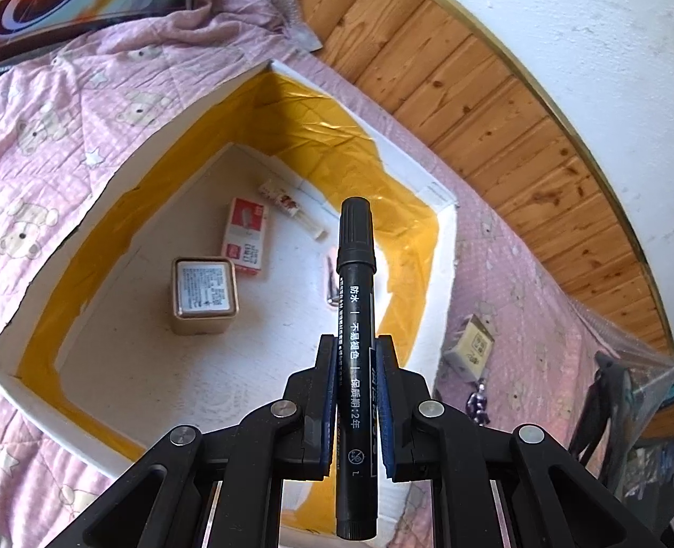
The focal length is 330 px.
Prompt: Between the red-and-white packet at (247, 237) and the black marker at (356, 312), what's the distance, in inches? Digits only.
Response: 7.7

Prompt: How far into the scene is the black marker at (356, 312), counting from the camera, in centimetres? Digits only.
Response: 12.0

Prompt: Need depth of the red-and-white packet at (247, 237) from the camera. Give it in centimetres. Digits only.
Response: 28.8

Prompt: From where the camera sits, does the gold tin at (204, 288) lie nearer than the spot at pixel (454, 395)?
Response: yes

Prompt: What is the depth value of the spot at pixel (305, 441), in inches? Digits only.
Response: 2.9

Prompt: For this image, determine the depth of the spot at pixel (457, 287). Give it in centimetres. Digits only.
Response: 44.3

